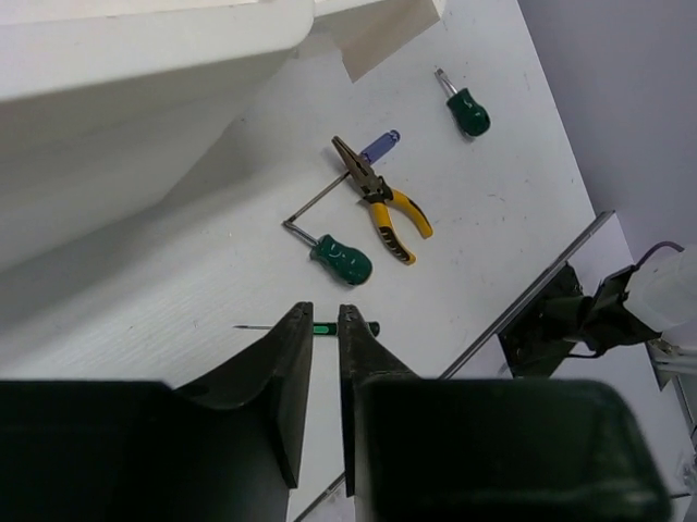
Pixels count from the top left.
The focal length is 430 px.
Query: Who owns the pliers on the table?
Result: I can't tell from the photo.
Query: What's the depth of the thin screwdriver at [326, 328] in this frame?
Result: It's 16.3 inches away.
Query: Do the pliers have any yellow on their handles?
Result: Yes, the pliers' handles are yellow and black.
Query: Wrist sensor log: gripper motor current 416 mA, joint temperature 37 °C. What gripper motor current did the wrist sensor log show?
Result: The log showed a gripper motor current of 416 mA.
Query: Depth check: which is nearer the camera, the surface at [233, 265] or the surface at [589, 203]?
Result: The surface at [233, 265].
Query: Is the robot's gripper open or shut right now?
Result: The gripper is open, with a gap between its two dark fingers.
Query: What is the depth value of the stubby green screwdriver at [341, 262]?
Result: Close to 16.0 inches.
